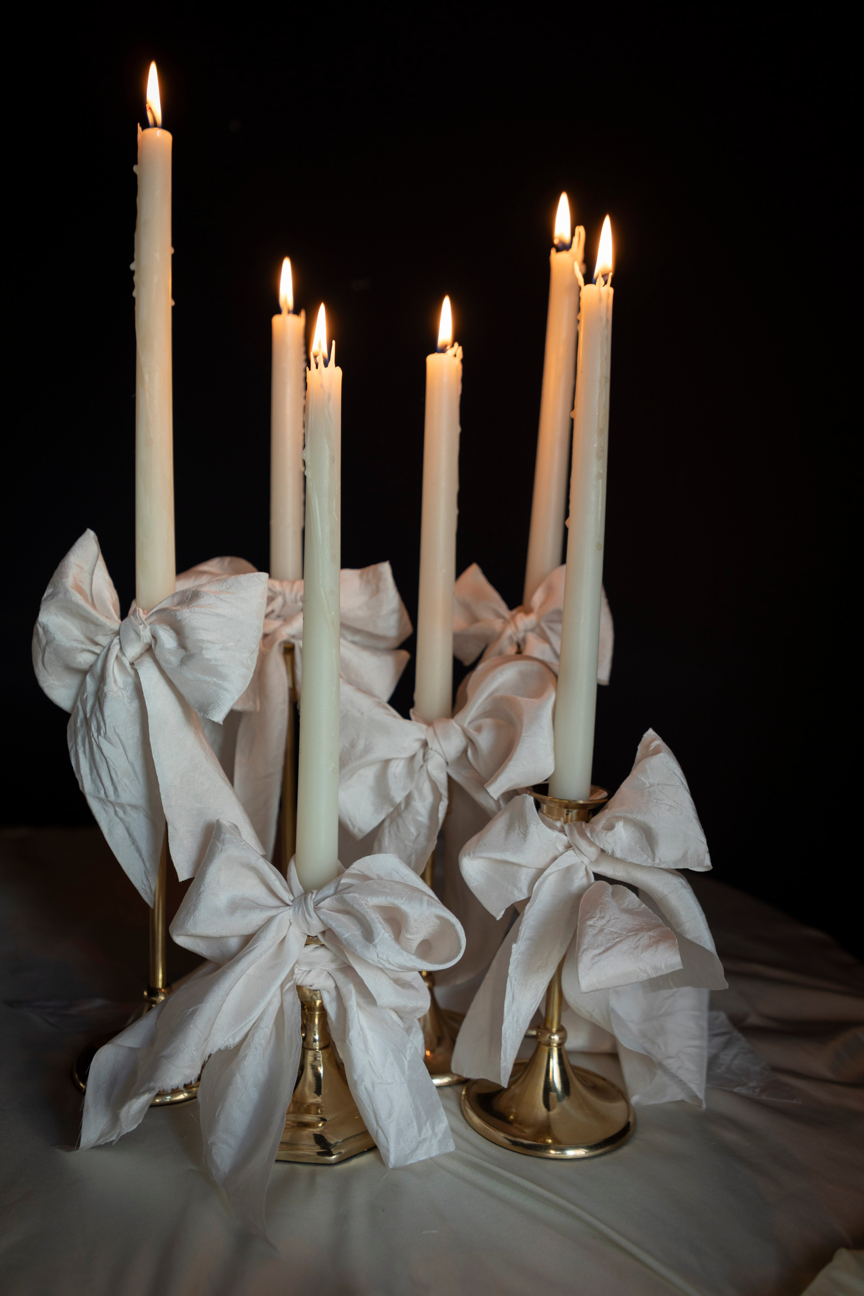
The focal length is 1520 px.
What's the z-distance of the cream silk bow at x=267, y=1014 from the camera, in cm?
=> 73.1 centimeters
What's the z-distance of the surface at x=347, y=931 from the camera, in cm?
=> 72.0 centimeters
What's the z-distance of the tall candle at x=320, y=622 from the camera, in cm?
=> 72.9 centimeters
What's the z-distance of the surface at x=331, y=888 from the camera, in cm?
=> 73.2 centimeters
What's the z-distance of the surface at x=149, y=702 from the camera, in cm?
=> 76.0 centimeters
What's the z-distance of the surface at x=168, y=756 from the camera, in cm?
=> 76.2 centimeters
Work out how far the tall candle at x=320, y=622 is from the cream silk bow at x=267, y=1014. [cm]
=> 19.0 centimeters
